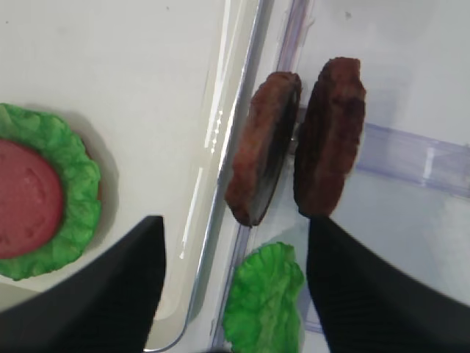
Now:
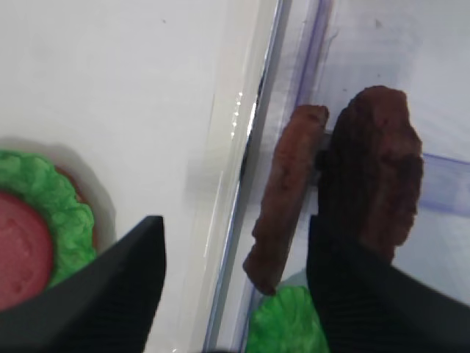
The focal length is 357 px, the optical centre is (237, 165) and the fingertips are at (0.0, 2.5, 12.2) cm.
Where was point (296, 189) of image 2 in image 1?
[266, 126]
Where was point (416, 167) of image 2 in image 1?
[359, 107]
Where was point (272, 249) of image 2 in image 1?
[246, 176]
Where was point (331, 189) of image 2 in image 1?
[303, 149]
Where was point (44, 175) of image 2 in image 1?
[59, 133]
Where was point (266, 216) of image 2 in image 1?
[242, 149]
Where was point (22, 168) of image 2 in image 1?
[41, 126]
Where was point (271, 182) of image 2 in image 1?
[247, 123]
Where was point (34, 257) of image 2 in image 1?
[47, 205]
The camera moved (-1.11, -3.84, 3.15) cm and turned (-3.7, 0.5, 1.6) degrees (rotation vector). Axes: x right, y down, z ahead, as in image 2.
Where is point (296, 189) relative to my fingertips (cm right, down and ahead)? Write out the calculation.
Match in image 1: (266, 126)
Lens distortion: small
With the camera's turn undone = (266, 126) rotated by (3.7, -0.5, -1.6) degrees = (262, 102)
Parallax in y = 102 - 189 = -87 px
Pixels from centre = 102 - 165 = -63 px
Depth = (focal length × move down - pixels from centre × move ahead) / parallax = (357 × (-3.84) - (-63) × 3.15) / (-87) = (-1370.88 - (-198.45)) / (-87) = -1172.43 / (-87) = 13.5 cm
Right of the camera = (x - centre x) × depth / focal length = (296 - 237) × 13.5 / 357 = 2.2 cm
Down from the camera = (y - centre y) × depth / focal length = (189 - 165) × 13.5 / 357 = 0.9 cm
From the fingertips = (right, down, depth) - fingertips = (2.2, 0.9, 13.5) - (0.0, 2.5, 12.2) = (2.2, -1.6, 1.3) cm
Would closing now pinch that exact spot? no
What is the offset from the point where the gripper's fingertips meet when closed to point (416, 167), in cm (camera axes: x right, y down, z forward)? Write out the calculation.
Match in image 1: (359, 107)
Lens distortion: small
With the camera's turn undone = (359, 107) rotated by (3.7, -0.5, -1.6) degrees = (355, 80)
Parallax in y = 80 - 167 = -87 px
Pixels from centre = 80 - 165 = -85 px
Depth = (focal length × move down - pixels from centre × move ahead) / parallax = (357 × (-3.84) - (-85) × 3.15) / (-87) = (-1370.88 - (-267.75)) / (-87) = -1103.13 / (-87) = 12.7 cm
Right of the camera = (x - centre x) × depth / focal length = (416 - 237) × 12.7 / 357 = 6.4 cm
Down from the camera = (y - centre y) × depth / focal length = (167 - 165) × 12.7 / 357 = 0.1 cm
From the fingertips = (right, down, depth) - fingertips = (6.4, 0.1, 12.7) - (0.0, 2.5, 12.2) = (6.4, -2.4, 0.5) cm
Would closing now pinch that exact spot? no
